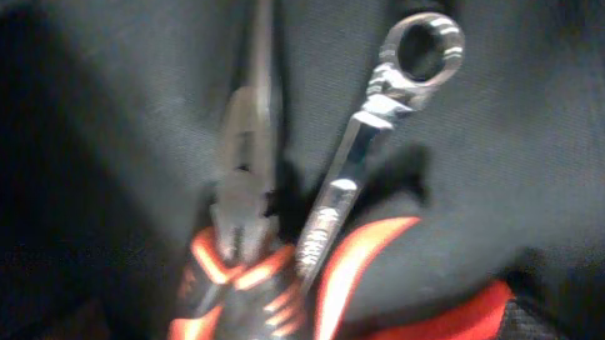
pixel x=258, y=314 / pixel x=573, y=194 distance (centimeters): 10.7
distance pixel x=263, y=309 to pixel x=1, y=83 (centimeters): 10.4
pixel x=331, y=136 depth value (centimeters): 12.2
